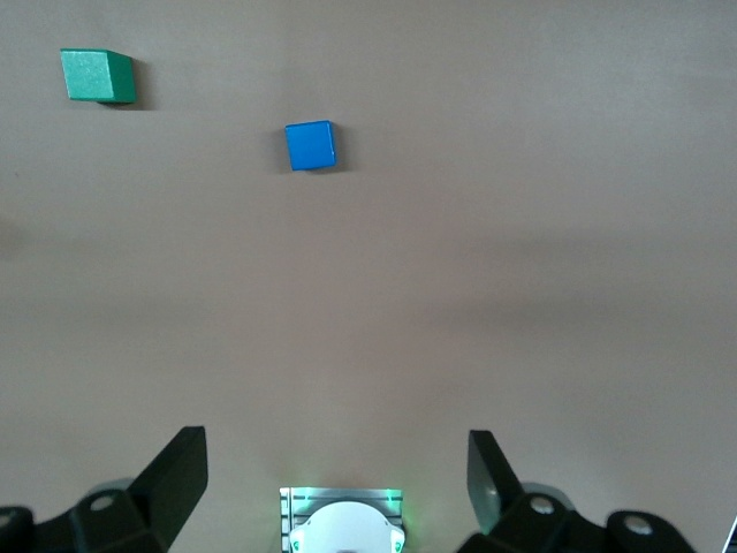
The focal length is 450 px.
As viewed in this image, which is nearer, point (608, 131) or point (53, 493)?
point (608, 131)

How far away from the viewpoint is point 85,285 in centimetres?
58.7

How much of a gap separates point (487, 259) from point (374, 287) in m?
0.155

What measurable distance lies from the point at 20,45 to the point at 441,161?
498 millimetres

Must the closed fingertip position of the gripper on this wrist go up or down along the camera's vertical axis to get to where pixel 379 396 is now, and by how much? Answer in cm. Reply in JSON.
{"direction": "down", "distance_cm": 11.4}

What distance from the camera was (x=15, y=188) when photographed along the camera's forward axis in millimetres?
545

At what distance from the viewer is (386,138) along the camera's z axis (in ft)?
1.773

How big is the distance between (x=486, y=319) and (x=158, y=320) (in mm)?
452

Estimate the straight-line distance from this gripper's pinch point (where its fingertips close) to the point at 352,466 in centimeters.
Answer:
57.9

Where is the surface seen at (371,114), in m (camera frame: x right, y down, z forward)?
(0.000, -0.195, 0.531)

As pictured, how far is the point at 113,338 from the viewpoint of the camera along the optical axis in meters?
0.613

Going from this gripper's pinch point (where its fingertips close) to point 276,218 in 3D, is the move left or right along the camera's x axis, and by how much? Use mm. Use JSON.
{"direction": "left", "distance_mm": 109}

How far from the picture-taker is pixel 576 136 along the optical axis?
54.6 centimetres

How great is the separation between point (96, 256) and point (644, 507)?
3.044ft

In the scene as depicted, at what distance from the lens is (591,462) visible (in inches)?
27.74

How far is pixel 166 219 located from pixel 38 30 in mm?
240

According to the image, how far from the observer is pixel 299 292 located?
1.968 feet

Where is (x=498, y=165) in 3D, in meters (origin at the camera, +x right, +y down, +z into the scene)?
(0.158, -0.141, 0.554)

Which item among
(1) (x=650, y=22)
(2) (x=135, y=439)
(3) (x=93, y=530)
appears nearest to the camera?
(3) (x=93, y=530)

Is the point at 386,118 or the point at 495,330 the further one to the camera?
the point at 495,330

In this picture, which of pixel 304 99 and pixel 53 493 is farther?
pixel 53 493

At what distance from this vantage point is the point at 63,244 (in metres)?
0.569

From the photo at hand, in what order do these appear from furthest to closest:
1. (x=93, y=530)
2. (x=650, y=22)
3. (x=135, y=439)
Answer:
1. (x=135, y=439)
2. (x=650, y=22)
3. (x=93, y=530)

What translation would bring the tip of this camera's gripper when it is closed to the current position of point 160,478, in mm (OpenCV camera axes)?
(-45, -6, -46)

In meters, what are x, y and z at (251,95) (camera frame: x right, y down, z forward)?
(-0.141, -0.215, 0.520)

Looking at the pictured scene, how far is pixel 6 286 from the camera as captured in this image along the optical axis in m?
0.584

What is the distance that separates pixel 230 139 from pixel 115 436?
0.475 metres
